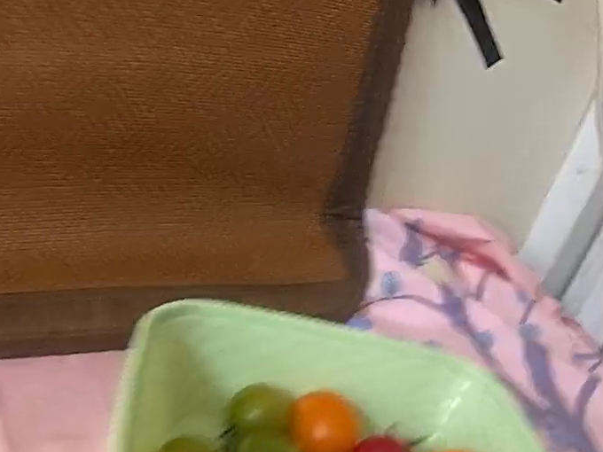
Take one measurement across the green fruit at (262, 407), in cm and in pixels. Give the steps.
Real span: about 2.8 cm
Opposite edges: (227, 409), (292, 406)
Span in the image = sqrt((292 - 227)^2 + (409 - 406)^2) = 65 px
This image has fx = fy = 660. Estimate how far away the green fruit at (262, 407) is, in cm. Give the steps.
Depth = focal length * real span / span in the image = 660 * 2.8 / 65 = 28.4 cm
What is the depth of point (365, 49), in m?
0.388
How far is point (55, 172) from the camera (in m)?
0.338
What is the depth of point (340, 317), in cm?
42.9
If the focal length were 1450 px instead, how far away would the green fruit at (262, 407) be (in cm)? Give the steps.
Depth = focal length * real span / span in the image = 1450 * 2.8 / 65 = 62.5 cm
